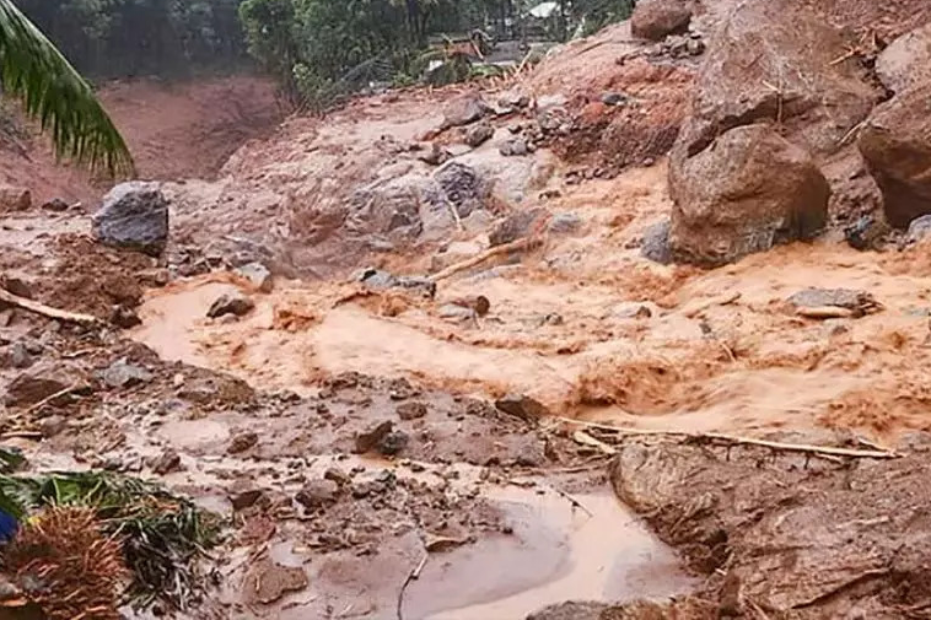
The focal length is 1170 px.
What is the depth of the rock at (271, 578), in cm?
581.2
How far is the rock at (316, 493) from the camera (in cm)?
677.3
